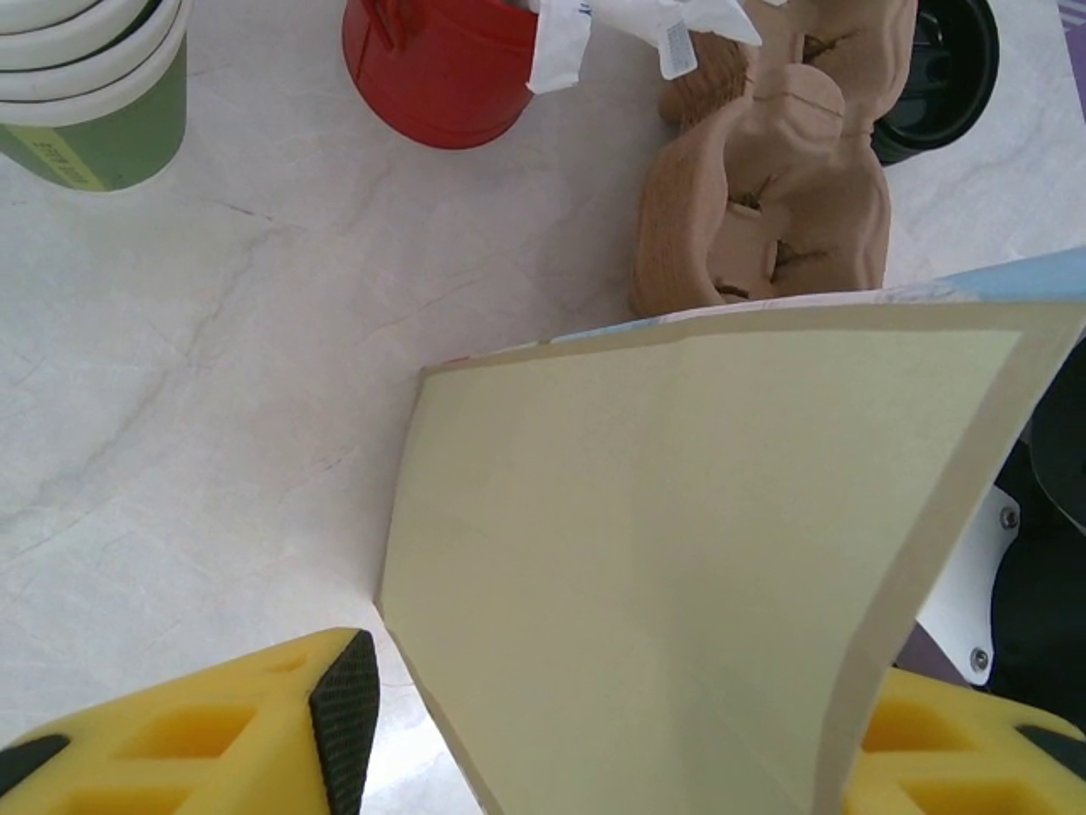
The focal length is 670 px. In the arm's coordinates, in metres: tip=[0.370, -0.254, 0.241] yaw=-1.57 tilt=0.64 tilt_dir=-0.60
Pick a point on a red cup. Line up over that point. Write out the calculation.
Red cup: pixel (433, 68)
Where the gripper would land: (345, 517)
Gap right in the image ≈ 0.022 m
Gap up in the image ≈ 0.172 m
Image right, in the arm's axes = (cos(yaw), sin(yaw)) = (cos(-1.57), sin(-1.57)) = (0.001, -1.000)
Image up, in the arm's axes = (-sin(yaw), cos(yaw)) = (1.000, 0.001)
Move = gap right × image right + gap up × image up = 0.022 × (0.001, -1.000) + 0.172 × (1.000, 0.001) = (0.172, -0.022) m
New position = tip + move = (0.370, -0.254) + (0.172, -0.022) = (0.542, -0.276) m
Distance to move = √(0.172² + (-0.022)²) = 0.173 m
Lined up before moving (within 0.02 m)? 0.173 ≥ 0.02, so no
